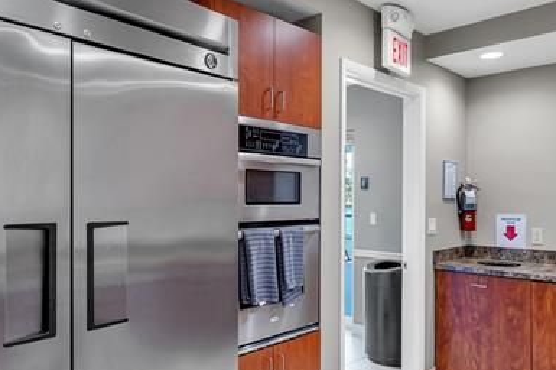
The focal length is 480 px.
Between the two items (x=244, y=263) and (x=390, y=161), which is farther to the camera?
(x=390, y=161)

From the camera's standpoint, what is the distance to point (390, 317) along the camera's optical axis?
13.2 feet

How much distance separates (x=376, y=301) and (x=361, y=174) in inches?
50.5

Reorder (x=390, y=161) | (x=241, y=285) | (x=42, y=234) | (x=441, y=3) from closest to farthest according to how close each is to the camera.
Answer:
(x=42, y=234)
(x=241, y=285)
(x=441, y=3)
(x=390, y=161)

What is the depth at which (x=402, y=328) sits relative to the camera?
12.5 feet

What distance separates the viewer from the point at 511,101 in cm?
388

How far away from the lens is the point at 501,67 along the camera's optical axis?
378 centimetres

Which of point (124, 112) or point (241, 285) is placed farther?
point (241, 285)

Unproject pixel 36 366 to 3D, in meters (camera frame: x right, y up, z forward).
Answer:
(-0.70, -0.53, 1.31)

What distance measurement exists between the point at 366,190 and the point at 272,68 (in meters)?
2.63

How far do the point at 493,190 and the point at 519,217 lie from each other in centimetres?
28

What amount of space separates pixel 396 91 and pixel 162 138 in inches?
81.5

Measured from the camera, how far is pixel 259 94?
225 cm

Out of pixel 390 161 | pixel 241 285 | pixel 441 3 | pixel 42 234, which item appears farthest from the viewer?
pixel 390 161

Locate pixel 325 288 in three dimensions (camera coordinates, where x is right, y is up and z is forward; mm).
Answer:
(254, -577, 2646)

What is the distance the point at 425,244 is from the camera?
3.53 metres

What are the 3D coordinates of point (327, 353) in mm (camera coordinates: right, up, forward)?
(264, -944, 2655)

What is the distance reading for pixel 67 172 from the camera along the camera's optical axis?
55.1 inches

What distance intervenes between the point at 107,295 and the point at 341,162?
161cm

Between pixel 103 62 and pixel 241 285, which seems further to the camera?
pixel 241 285

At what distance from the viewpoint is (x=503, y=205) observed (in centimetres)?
390

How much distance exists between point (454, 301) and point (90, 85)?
9.93 feet

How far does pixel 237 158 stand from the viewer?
1.99 m
